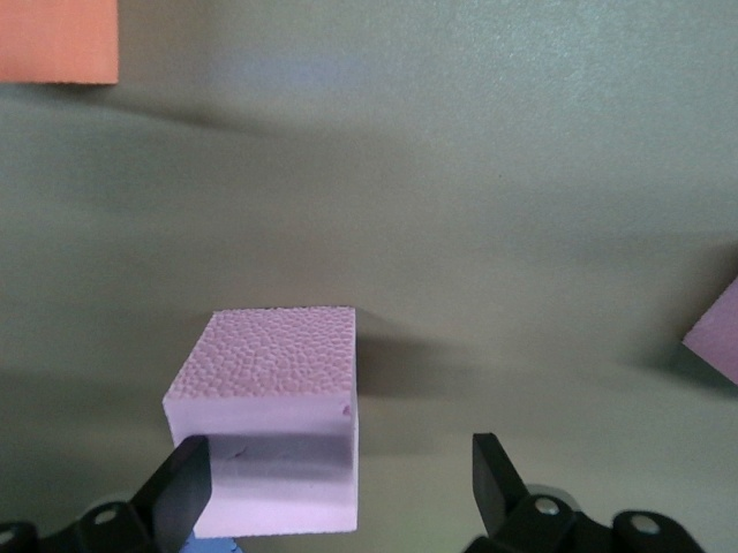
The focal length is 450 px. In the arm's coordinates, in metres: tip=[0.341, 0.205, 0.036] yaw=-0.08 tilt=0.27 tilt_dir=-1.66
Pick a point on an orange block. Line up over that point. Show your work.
Orange block: at (54, 40)
Going straight down, the gripper lands at: (342, 440)
Error right in the image ≈ -0.074 m
Error up in the image ≈ 0.133 m
Image right, in the arm's axes = (cos(yaw), sin(yaw)) = (cos(-0.08), sin(-0.08)) = (0.997, -0.080)
Image up, in the arm's axes = (-sin(yaw), cos(yaw)) = (0.080, 0.997)
Move = error right · image right + error up · image up = -0.074 · (0.997, -0.080) + 0.133 · (0.080, 0.997) = (-0.063, 0.139) m
Target = tip + move = (0.341, 0.205) + (-0.063, 0.139) = (0.278, 0.344) m
Length of the move = √((-0.063)² + 0.139²) = 0.153 m
Lined up to begin with (within 0.02 m)? 0.153 ≥ 0.02, so no
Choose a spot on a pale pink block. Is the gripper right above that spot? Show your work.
Pale pink block: at (713, 336)
Going straight down, the gripper lands at: (342, 440)
Error right in the image ≈ 0.155 m
Error up in the image ≈ 0.022 m
Image right, in the arm's axes = (cos(yaw), sin(yaw)) = (cos(-0.08), sin(-0.08)) = (0.997, -0.080)
Image up, in the arm's axes = (-sin(yaw), cos(yaw)) = (0.080, 0.997)
Move = error right · image right + error up · image up = 0.155 · (0.997, -0.080) + 0.022 · (0.080, 0.997) = (0.156, 0.010) m
Target = tip + move = (0.341, 0.205) + (0.156, 0.010) = (0.497, 0.215) m
Length of the move = √(0.156² + 0.010²) = 0.156 m
Lined up (within 0.02 m)? 0.156 ≥ 0.02, so no
